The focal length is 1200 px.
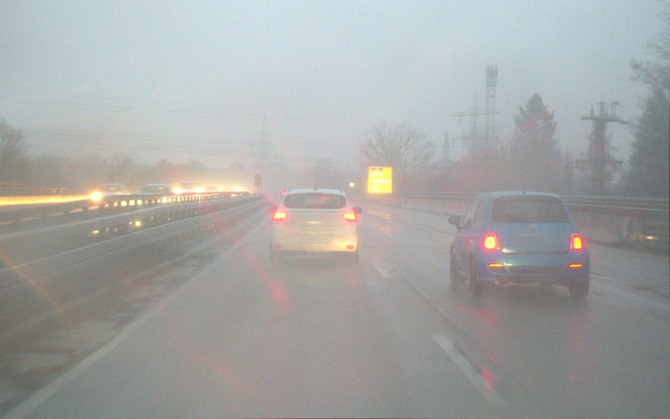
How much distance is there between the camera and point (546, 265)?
15347 mm

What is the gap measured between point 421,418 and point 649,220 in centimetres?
820

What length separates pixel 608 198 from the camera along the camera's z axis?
15.4 m

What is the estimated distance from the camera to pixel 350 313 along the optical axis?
22.0m

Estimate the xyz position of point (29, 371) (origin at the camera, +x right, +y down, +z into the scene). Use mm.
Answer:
(-2564, 1394, 10092)

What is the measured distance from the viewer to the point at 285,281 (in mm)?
22005

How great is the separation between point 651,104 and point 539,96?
4.71 ft

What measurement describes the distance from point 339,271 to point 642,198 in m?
7.92

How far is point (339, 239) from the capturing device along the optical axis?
22072mm

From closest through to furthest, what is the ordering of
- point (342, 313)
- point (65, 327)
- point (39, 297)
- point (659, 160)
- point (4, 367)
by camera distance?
1. point (4, 367)
2. point (65, 327)
3. point (39, 297)
4. point (659, 160)
5. point (342, 313)

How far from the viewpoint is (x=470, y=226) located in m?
15.5

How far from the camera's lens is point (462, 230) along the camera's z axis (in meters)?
15.5

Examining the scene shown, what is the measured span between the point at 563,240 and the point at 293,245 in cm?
768

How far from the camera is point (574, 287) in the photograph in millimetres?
15352

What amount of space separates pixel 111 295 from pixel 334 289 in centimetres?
684

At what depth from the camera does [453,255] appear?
15531 mm

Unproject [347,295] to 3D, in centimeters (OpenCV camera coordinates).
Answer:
(28, 166, 2211)

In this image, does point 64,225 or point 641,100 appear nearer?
point 641,100

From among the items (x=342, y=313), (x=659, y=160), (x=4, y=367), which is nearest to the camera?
(x=4, y=367)

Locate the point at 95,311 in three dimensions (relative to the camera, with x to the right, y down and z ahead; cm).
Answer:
(-277, 124, 1396)

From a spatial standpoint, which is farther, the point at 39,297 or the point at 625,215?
the point at 625,215

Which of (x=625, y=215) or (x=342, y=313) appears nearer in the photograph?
(x=625, y=215)

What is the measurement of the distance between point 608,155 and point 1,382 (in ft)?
29.0
